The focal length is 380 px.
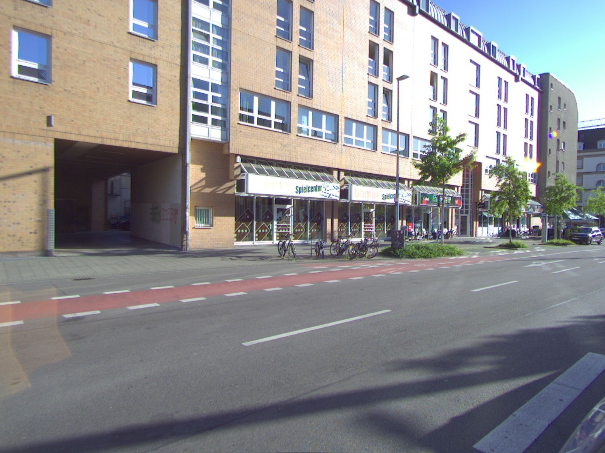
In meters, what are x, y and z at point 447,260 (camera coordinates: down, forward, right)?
(1.42, 16.35, 6.32)

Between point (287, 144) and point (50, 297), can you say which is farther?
point (287, 144)

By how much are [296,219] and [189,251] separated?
7.65 meters

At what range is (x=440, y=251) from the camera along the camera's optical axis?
19.3m

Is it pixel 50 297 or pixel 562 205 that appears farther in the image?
pixel 562 205

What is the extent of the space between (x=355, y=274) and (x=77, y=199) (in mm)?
25983

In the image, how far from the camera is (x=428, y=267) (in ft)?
44.0

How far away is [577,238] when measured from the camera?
34.6 metres

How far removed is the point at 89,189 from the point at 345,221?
20.0 meters

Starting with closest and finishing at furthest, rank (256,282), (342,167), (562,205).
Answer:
(256,282) < (342,167) < (562,205)

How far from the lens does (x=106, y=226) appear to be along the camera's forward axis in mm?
31002

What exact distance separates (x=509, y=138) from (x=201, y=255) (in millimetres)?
37540

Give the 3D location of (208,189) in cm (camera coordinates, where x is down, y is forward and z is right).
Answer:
(-179, 1887, -472)

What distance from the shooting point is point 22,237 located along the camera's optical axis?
1357 centimetres

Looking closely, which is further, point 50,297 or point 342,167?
point 342,167

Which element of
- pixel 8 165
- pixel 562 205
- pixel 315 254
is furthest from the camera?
pixel 562 205

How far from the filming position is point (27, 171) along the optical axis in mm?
13581

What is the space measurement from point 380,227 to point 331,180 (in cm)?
725

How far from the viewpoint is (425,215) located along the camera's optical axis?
1423 inches

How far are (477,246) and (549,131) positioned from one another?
1221 inches

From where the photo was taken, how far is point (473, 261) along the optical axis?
51.9ft

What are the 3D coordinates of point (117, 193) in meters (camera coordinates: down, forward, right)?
(-3.01, 36.09, -17.78)

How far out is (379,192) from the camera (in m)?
25.7
